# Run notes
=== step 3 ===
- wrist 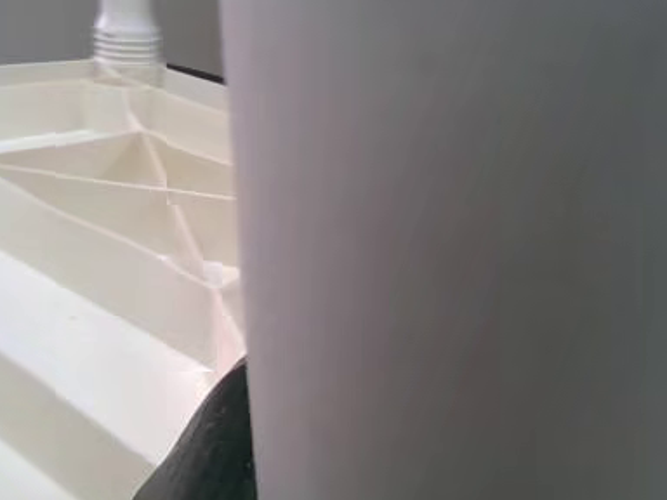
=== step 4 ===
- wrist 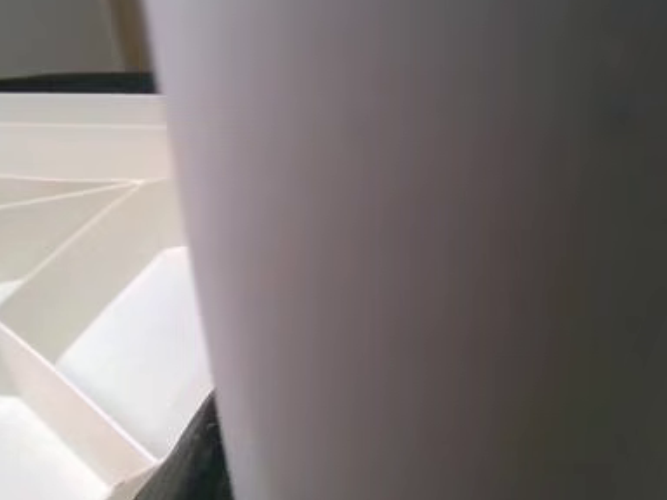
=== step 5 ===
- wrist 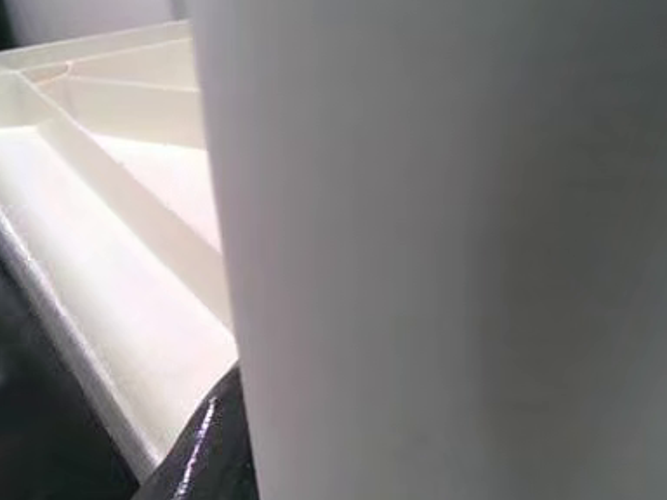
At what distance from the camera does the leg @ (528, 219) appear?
Somewhere near 48 mm.
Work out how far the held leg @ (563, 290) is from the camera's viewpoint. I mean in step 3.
Somewhere near 48 mm.
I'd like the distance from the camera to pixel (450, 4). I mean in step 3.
It's about 45 mm away.
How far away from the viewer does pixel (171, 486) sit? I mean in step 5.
Around 63 mm.
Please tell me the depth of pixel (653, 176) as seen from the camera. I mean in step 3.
Its depth is about 44 mm.
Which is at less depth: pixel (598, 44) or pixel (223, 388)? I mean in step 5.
Pixel (598, 44) is closer to the camera.
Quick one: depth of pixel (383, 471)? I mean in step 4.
It's about 56 mm away.
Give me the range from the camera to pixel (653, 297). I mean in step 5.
That's 49 mm.
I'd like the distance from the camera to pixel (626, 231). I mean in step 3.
I'd estimate 46 mm.
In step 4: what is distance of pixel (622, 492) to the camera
The depth is 52 mm.
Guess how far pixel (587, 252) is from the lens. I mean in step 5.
It's 48 mm away.
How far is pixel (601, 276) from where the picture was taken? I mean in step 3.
The camera is 47 mm from pixel (601, 276).
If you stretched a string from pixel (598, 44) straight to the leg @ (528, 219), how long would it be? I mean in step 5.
Somewhere around 12 mm.
